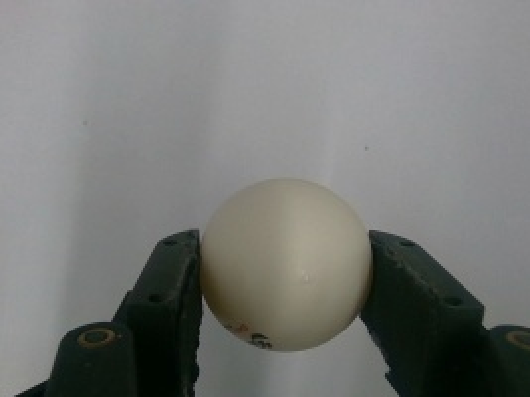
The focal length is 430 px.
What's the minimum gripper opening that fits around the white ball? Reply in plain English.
Around 0.034 metres across.
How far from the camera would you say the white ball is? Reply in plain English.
0.076 metres, roughly.
